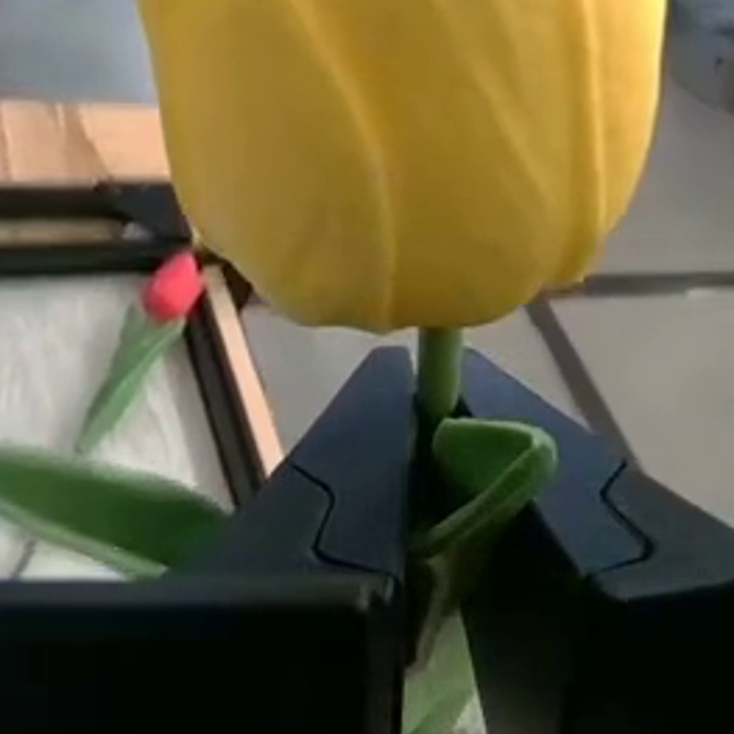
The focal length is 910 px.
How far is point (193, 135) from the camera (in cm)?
8.1
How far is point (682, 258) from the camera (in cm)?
247.1
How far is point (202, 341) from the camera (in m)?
0.62
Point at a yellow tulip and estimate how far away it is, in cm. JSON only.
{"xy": [403, 12], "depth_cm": 7.1}
